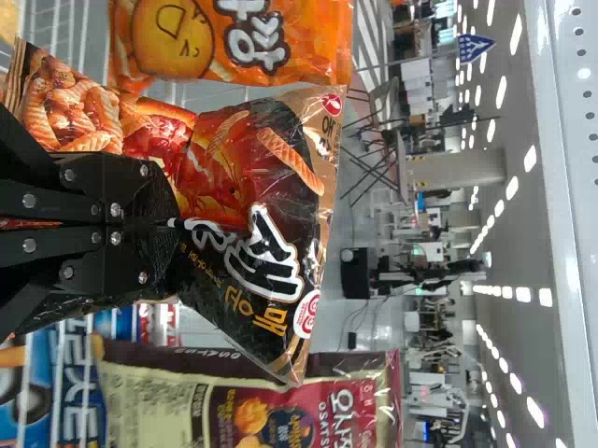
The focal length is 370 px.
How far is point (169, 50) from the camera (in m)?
0.312
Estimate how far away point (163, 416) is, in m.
0.254
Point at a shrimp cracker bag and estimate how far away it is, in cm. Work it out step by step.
Pixel: (252, 42)
Edges: (111, 46), (350, 46)
Size in the image = 350 - 111 = 239 px
True size ≈ 21.1 cm
Distance from the camera = focal length · true size / size in the image = 370 · 21.1 / 239 = 32.7 cm
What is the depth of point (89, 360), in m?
0.332
